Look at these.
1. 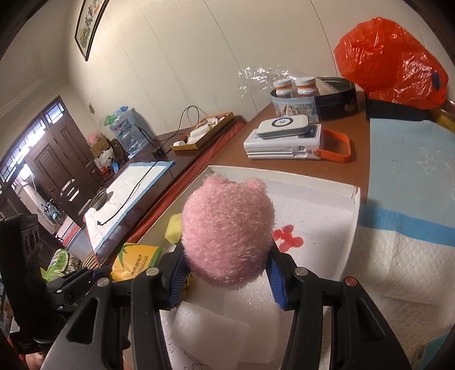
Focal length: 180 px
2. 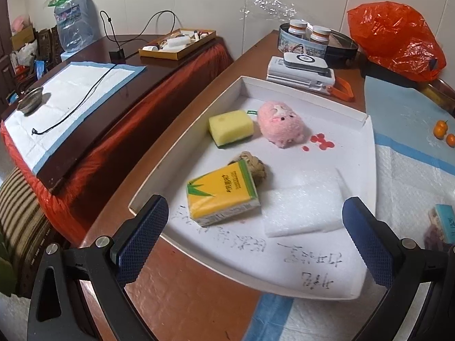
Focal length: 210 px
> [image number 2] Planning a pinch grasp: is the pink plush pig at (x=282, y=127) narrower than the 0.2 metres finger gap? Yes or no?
Yes
